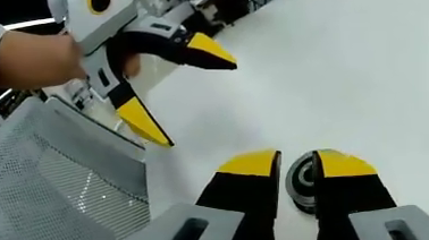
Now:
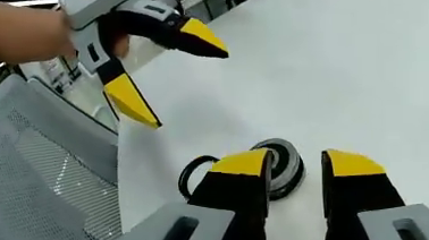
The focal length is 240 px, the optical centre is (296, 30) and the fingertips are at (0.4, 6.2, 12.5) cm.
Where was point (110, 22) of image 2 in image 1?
[118, 44]
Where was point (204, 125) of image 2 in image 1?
[218, 139]
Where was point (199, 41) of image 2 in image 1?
[207, 55]
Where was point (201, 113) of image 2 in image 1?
[215, 128]
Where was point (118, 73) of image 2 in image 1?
[129, 96]
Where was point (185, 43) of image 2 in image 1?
[194, 58]
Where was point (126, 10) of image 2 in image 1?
[133, 30]
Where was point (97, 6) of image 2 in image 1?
[103, 30]
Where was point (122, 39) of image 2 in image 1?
[131, 58]
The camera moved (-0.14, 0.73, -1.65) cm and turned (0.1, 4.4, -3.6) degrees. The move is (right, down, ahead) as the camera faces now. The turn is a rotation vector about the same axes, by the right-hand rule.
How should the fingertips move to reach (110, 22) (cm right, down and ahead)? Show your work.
Match in image 1: (118, 44)
Lens distortion: too large to triangulate
Depth by eye ≈ 19.3 cm
Right of the camera ≈ -19.1 cm
Down from the camera ≈ -0.9 cm
From the fingertips = (right, down, depth) - fingertips = (-19.1, -0.9, 19.3) - (0.4, 6.2, 12.5) = (-19.5, -7.1, 6.8) cm
If I closed now, would that point be between the fingertips? no
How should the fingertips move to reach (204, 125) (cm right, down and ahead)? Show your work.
Match in image 1: (218, 139)
Lens distortion: too large to triangulate
Depth by eye ≈ 22.5 cm
Right of the camera ≈ -9.6 cm
Down from the camera ≈ 9.9 cm
From the fingertips = (right, down, depth) - fingertips = (-9.6, 9.9, 22.5) - (0.4, 6.2, 12.5) = (-10.0, 3.7, 10.0) cm
If I closed now, would that point be between the fingertips? no
